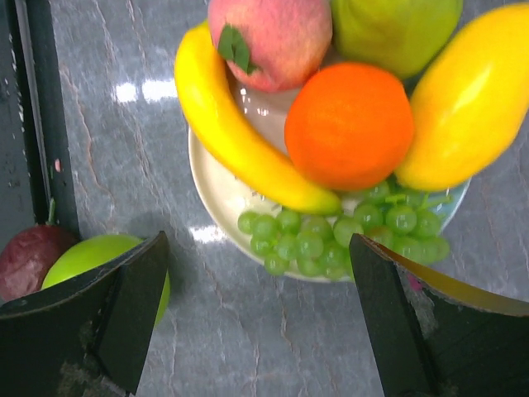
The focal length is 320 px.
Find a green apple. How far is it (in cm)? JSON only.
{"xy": [393, 35], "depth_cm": 16.8}
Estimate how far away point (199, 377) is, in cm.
27.7
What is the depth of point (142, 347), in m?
0.12
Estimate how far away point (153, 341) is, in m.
0.28
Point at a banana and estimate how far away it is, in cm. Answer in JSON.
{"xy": [216, 119], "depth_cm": 20.3}
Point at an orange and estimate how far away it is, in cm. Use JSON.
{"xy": [350, 121], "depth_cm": 16.7}
